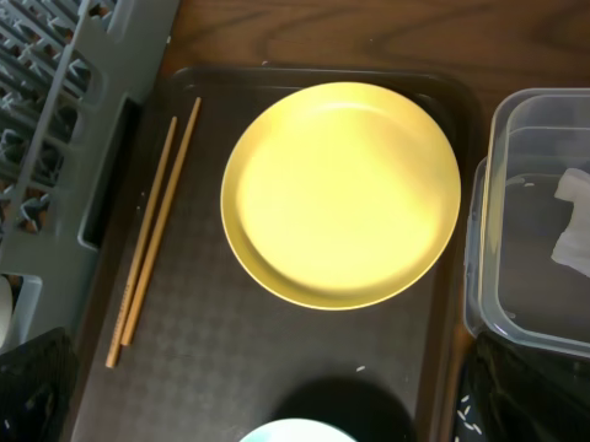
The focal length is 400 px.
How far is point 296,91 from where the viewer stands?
363 millimetres

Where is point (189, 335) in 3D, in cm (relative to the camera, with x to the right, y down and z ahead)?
(-8.9, 9.7, 33.2)

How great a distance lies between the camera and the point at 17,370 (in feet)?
0.24

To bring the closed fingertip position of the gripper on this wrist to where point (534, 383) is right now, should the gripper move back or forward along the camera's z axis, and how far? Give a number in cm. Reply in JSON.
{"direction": "back", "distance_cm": 1.9}

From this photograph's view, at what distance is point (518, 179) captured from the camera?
0.974 ft

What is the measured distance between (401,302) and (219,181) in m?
0.18

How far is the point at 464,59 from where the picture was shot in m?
0.34

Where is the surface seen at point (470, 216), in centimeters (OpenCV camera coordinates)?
(12.7, -0.3, 29.8)

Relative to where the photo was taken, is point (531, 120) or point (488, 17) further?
point (488, 17)

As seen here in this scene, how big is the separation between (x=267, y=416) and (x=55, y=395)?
0.25m

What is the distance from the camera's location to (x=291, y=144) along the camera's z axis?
0.35m

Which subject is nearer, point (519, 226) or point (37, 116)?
point (519, 226)

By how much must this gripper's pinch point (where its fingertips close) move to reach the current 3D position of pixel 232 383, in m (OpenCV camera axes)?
(-0.043, 0.095, 0.220)

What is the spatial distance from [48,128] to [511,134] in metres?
0.33

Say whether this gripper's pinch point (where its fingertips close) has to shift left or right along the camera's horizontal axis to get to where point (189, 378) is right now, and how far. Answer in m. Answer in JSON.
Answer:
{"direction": "left", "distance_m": 0.080}

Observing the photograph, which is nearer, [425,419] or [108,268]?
[425,419]

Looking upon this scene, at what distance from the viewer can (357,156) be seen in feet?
1.09

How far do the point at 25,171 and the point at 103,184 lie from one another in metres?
0.08

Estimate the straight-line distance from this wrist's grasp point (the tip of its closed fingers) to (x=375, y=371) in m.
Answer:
0.22

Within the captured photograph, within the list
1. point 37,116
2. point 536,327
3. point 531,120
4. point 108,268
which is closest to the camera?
point 531,120

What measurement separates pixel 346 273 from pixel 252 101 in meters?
0.18

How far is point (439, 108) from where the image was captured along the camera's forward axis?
1.085 ft

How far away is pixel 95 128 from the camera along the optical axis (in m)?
0.34

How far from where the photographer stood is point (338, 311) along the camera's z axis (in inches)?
12.19

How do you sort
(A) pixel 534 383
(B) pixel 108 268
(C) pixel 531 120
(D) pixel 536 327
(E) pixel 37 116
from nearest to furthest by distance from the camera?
(A) pixel 534 383 → (C) pixel 531 120 → (D) pixel 536 327 → (B) pixel 108 268 → (E) pixel 37 116

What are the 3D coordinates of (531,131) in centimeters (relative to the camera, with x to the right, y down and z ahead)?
(13.9, -5.3, 24.4)

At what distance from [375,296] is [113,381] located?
23.6cm
